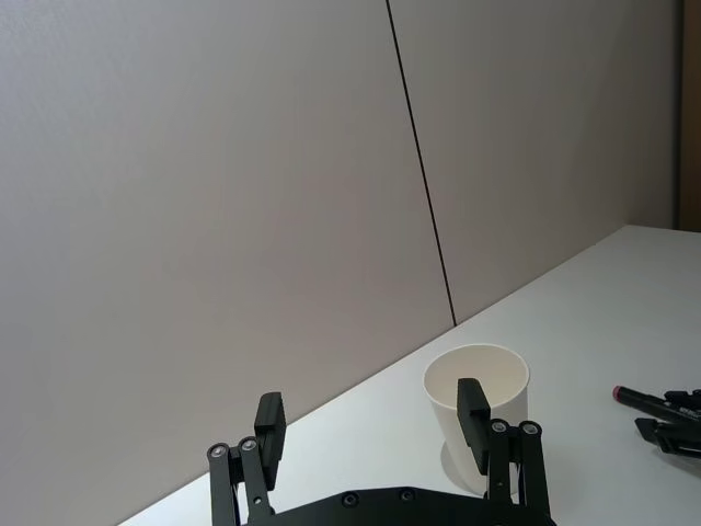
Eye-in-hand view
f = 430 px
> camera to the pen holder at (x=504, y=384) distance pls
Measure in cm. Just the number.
37.7
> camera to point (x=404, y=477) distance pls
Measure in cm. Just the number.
42.0
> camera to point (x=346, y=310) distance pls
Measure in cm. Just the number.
54.8
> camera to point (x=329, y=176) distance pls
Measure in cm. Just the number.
50.1
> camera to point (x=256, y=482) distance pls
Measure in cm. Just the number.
15.0
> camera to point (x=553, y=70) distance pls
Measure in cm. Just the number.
63.4
